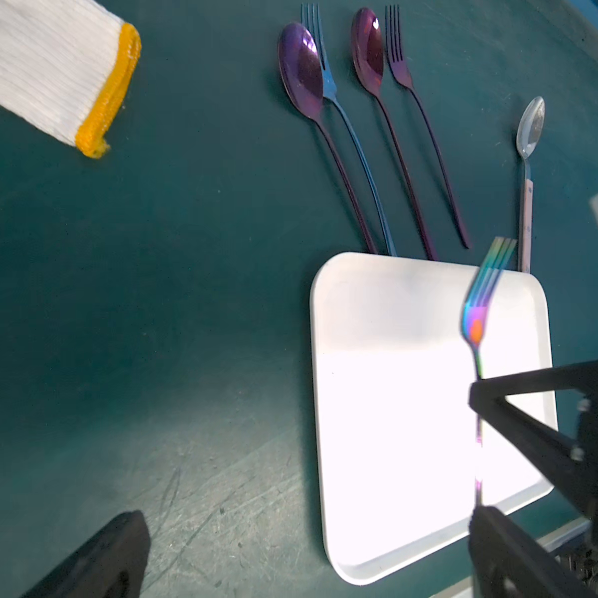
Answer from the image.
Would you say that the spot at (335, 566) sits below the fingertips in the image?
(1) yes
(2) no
1
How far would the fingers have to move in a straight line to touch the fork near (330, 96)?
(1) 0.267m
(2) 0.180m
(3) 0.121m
1
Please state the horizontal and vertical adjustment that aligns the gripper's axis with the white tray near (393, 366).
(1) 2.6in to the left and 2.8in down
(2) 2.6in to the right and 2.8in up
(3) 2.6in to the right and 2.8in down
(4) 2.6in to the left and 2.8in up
3
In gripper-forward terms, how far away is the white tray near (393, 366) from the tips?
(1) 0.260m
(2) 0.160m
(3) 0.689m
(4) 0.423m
2
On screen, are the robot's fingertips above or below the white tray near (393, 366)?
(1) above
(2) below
2
